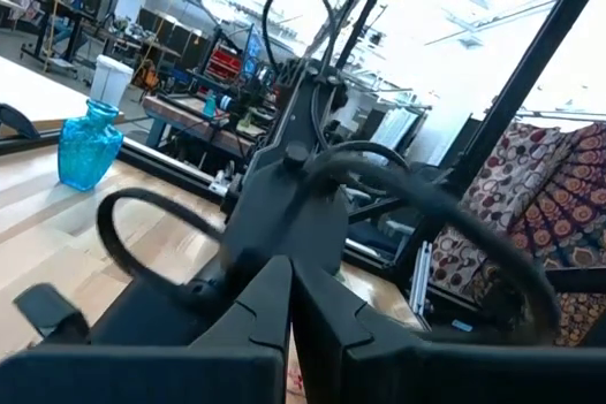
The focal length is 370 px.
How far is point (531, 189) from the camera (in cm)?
254.5
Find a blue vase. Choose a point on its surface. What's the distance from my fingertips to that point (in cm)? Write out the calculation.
Where the fingertips would meet: pixel (293, 275), depth ≈ 11.0 cm
Blue vase: pixel (91, 139), depth ≈ 52.5 cm
Ahead = object depth - fingertip depth = 52.5 - 11.0 = 41.5 cm
Right of the fingertips ≈ -24.7 cm
Down from the fingertips ≈ -11.8 cm
Distance = √(ahead² + right² + down²) = √(41.5² + (-24.7)² + (-11.8)²) = 49.7 cm
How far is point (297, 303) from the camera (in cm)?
9.0
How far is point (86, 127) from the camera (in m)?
0.523
